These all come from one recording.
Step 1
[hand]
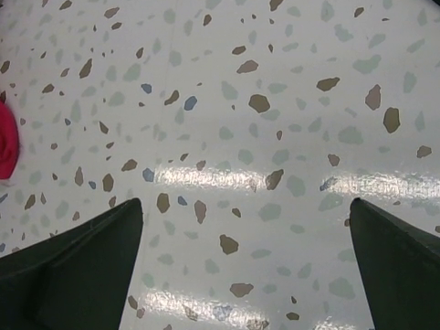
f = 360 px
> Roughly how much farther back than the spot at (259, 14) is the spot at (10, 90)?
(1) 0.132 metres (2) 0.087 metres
1
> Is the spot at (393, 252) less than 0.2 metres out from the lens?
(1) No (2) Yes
2
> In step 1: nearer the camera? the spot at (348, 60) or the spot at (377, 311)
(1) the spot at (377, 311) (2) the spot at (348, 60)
1
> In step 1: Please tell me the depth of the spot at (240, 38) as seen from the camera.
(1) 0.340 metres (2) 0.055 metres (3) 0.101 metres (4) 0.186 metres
1
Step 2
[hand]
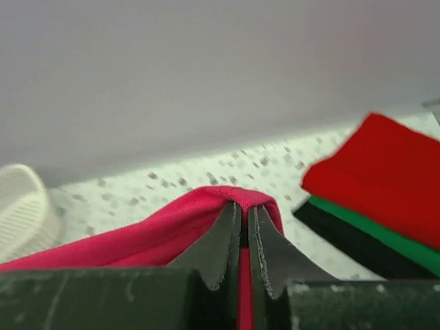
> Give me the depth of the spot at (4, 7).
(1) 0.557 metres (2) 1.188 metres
1
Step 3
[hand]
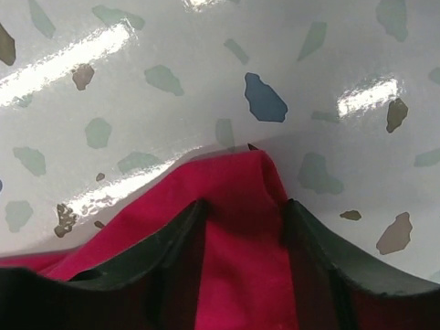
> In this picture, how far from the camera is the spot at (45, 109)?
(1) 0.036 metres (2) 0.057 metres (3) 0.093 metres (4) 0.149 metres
4
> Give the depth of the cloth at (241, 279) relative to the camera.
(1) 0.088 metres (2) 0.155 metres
2
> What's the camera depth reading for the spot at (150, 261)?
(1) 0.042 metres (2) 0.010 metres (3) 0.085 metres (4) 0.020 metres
3
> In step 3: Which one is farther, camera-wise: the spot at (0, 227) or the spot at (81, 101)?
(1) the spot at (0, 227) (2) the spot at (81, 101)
1
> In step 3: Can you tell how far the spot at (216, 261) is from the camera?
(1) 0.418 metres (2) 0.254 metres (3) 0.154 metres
3
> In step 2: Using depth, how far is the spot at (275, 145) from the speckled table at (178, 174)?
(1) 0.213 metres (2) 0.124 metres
1
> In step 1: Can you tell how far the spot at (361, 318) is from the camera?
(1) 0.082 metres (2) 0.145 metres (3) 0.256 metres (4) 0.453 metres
3
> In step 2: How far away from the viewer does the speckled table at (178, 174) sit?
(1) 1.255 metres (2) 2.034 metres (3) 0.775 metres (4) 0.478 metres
3
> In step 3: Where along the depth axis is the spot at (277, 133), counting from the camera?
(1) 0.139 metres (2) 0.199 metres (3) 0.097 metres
1
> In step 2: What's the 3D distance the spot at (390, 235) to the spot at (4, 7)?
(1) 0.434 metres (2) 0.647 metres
2
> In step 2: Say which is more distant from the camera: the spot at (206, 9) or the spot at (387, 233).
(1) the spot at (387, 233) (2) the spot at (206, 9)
2
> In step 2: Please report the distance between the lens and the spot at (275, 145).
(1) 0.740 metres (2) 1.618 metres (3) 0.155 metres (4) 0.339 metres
1
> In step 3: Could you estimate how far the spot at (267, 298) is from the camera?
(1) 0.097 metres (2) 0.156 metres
2
